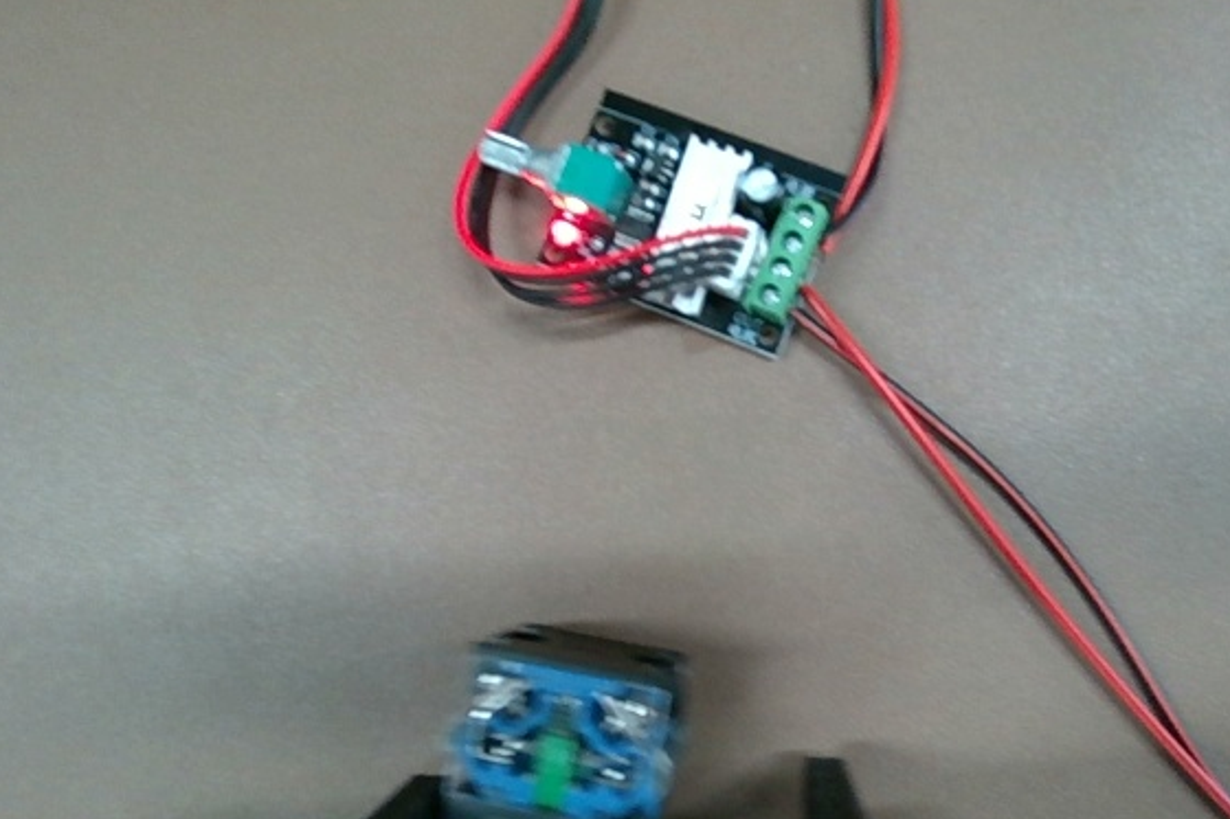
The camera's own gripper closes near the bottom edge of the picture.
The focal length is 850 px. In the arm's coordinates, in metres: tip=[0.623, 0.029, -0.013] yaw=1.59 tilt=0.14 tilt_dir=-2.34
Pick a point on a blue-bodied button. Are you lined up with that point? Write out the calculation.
Blue-bodied button: pixel (556, 767)
Where the gripper would land: (629, 798)
Error right in the image ≈ -0.005 m
Error up in the image ≈ 0.018 m
Image right, in the arm's axes = (cos(yaw), sin(yaw)) = (cos(1.59), sin(1.59)) = (-0.019, 1.000)
Image up, in the arm's axes = (-sin(yaw), cos(yaw)) = (-1.000, -0.019)
Move = error right × image right + error up × image up = -0.005 × (-0.019, 1.000) + 0.018 × (-1.000, -0.019) = (-0.018, -0.005) m
Goal = tip + move = (0.623, 0.029) + (-0.018, -0.005) = (0.605, 0.024) m
Length of the move = √((-0.018)² + (-0.005)²) = 0.019 m
Lined up (within 0.02 m)? 0.019 < 0.02, so yes
